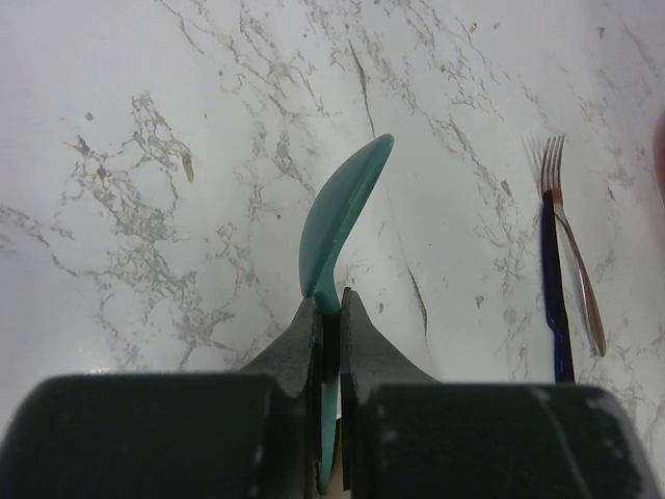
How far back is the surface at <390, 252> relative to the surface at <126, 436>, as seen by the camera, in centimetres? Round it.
About 26 cm further away.
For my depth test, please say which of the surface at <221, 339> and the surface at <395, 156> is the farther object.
My answer is the surface at <395, 156>.
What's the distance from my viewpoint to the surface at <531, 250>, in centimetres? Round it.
Its depth is about 34 cm.
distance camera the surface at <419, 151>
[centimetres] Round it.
The surface at <419, 151> sits about 32 cm away.
